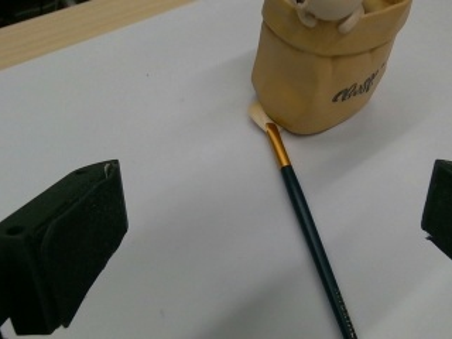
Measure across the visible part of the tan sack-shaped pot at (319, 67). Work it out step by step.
True span: about 7.6 cm
Edges: (254, 67), (384, 67)
Span in the image = 384 - 254 = 130 px
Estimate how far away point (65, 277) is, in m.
0.061
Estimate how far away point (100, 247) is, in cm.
7.2
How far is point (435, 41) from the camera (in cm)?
25.5
